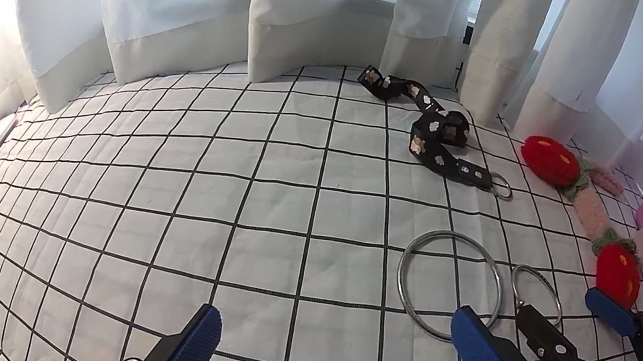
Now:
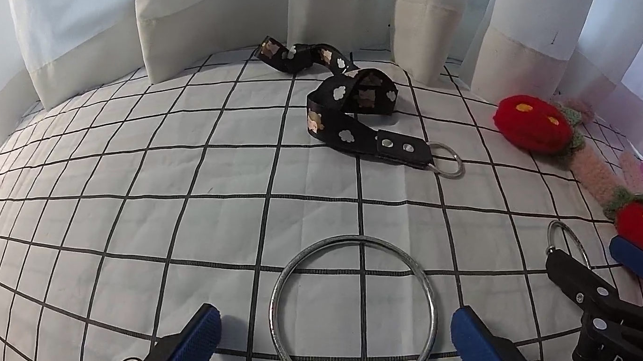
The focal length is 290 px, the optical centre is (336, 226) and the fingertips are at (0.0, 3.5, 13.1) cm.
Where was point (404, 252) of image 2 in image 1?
[481, 246]
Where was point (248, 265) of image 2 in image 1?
[379, 244]
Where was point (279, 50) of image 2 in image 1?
[378, 79]
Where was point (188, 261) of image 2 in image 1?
[328, 237]
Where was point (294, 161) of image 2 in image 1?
[401, 173]
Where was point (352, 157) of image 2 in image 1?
[440, 176]
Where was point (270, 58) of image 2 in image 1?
[370, 84]
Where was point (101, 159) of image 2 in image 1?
[212, 141]
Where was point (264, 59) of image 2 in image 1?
[364, 83]
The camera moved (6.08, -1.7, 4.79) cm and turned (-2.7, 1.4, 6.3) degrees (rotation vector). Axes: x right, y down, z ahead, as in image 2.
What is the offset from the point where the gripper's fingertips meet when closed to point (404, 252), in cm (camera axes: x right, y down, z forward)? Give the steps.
Same point in image 1: (481, 246)
Lens distortion: too large to triangulate
Estimated depth ≈ 13.0 cm
Right of the camera = (x - centre x) * depth / focal length = (404 - 336) * 13.0 / 290 = 3.0 cm
Down from the camera = (y - centre y) * depth / focal length = (252 - 226) * 13.0 / 290 = 1.2 cm
Offset = (right, down, depth) - fingertips = (3.0, 1.2, 13.0) - (0.0, 3.5, 13.1) = (3.0, -2.3, -0.1) cm
Between the fingers? no
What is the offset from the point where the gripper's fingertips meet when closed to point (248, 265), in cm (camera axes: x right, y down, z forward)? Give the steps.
Same point in image 1: (379, 244)
Lens distortion: small
Without the rotation = (379, 244) rotated by (2.7, -1.4, -6.3) degrees = (373, 226)
Parallax in x = 373 - 248 = 125 px
Pixels from centre = 373 - 336 = 37 px
Depth = (focal length * move right - pixels from centre * move ahead) / parallax = (290 * 6.08 - 37 * 4.79) / 125 = (1763.2 - 177.23) / 125 = 1585.97 / 125 = 12.7 cm
Right of the camera ≈ -4.0 cm
Down from the camera ≈ 1.8 cm
Offset = (right, down, depth) - fingertips = (-4.0, 1.8, 12.7) - (0.0, 3.5, 13.1) = (-4.0, -1.7, -0.4) cm
Between the fingers? maybe
